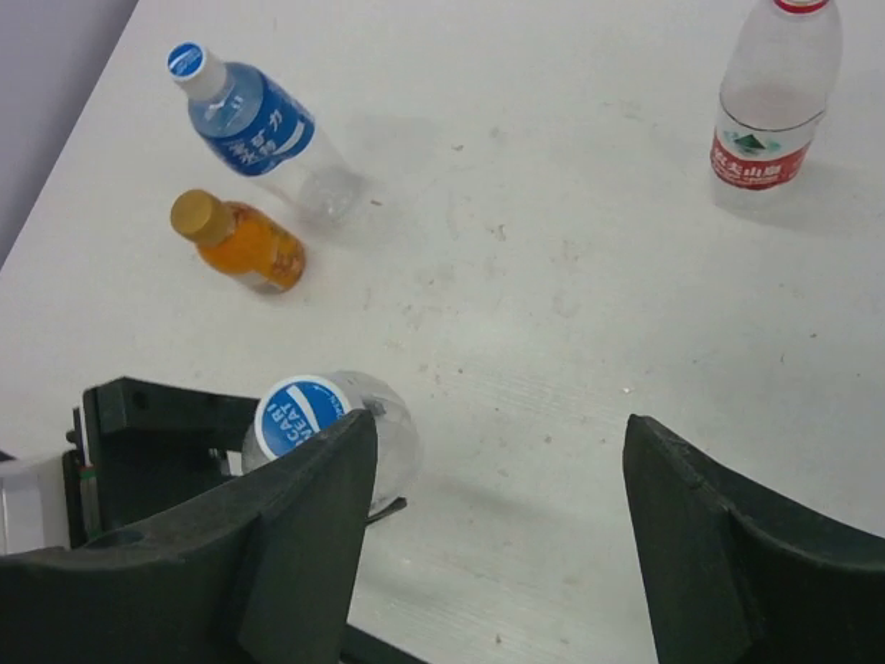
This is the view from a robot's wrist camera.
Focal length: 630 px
Prompt: How distant is the orange-gold cap at column 203, row 222 from the blue bottle at column 253, row 125? [centimetres]
Response: 9.0

Prompt: I'm about to grab the blue bottle at column 253, row 125. How wide is it? [centimetres]
Response: 6.9

Prompt: Let's figure out how wide the orange-gold cap at column 203, row 222 is. [centimetres]
Response: 4.7

Prompt: For a 10 centimeters opening, is the orange bottle at column 249, row 250 narrow enough? Answer yes or no.
Response: Yes.

Prompt: What's farther from the viewpoint: the blue-and-white cap at column 194, row 68 or the orange bottle at column 249, row 250?
Response: orange bottle

